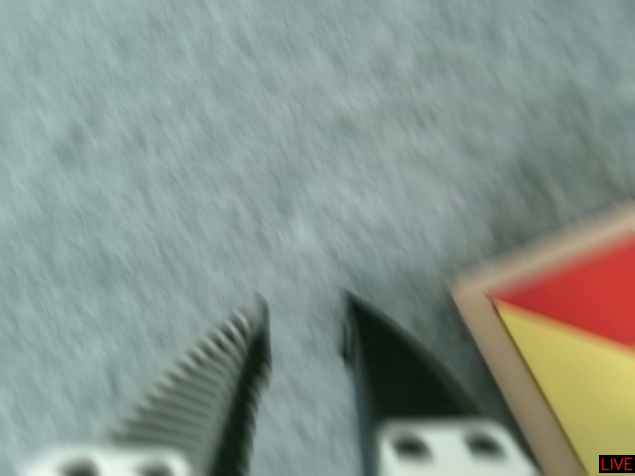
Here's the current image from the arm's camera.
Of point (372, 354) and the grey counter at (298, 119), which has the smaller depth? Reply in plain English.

Point (372, 354), by the look of it.

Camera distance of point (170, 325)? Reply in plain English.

Estimated at 18.3 cm.

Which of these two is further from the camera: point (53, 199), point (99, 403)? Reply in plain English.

The more distant is point (53, 199).

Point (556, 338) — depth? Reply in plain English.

Somewhere near 14.7 cm.

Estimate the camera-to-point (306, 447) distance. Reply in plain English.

16.0 cm.

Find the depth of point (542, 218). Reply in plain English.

Roughly 16.0 cm from the viewpoint.

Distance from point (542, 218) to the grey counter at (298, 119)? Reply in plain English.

It comes to 10.5 cm.

